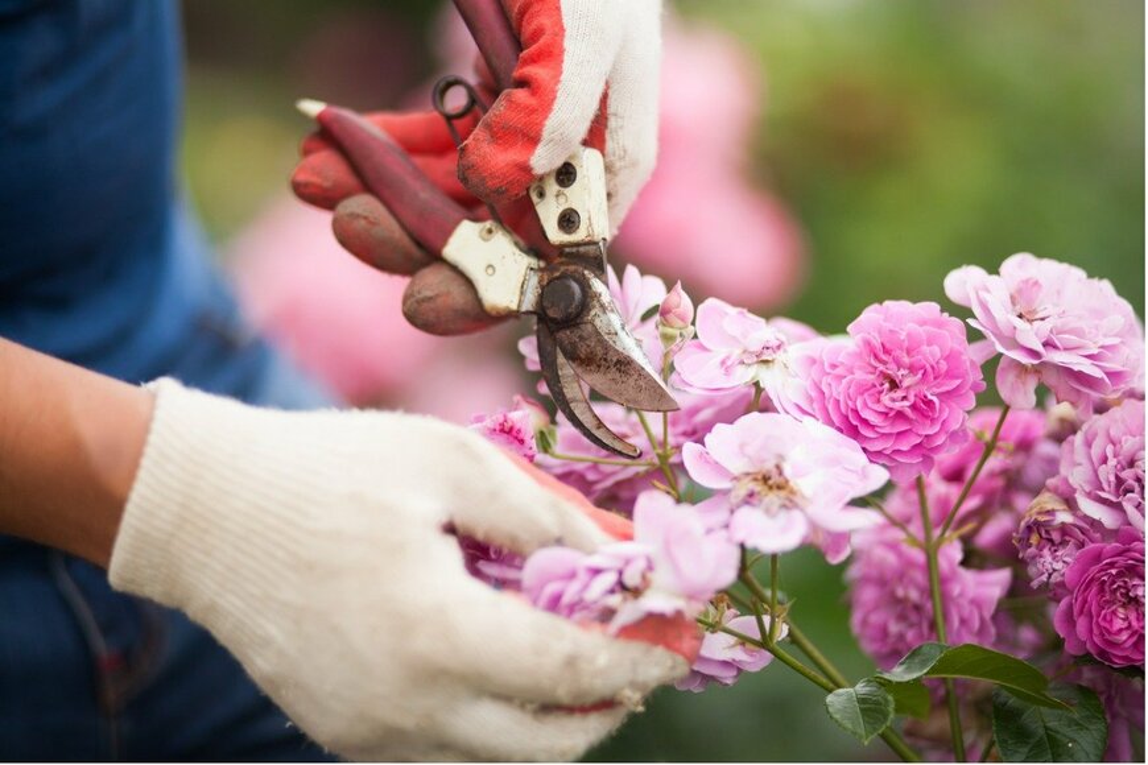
Q: Can you tell how far the white glove cuff at <203, 505> is from the camera?
A: Somewhere near 69.4 centimetres.
Q: Estimate the true distance between the spot at <17, 408> and the white glove cuff at <203, 505>.
A: About 8.9 centimetres apart.
Q: How far does the spot at <791, 359> lie from the point of view of this shot?
A: 74.6 centimetres, roughly.
Q: How far from the camera would you say the spot at <17, 408> is?
A: The camera is 71.3 centimetres from the spot at <17, 408>.
Q: Find the real distance, not the image one, between the spot at <558, 584> and the spot at <148, 569>.
A: approx 16.7 centimetres
Q: Where along the depth axis is the spot at <558, 584>, counting from the camera?
A: Its depth is about 66.8 centimetres.
